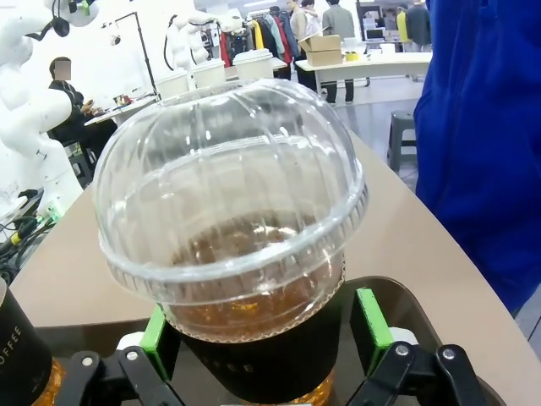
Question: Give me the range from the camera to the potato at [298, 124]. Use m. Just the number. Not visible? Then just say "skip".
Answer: skip

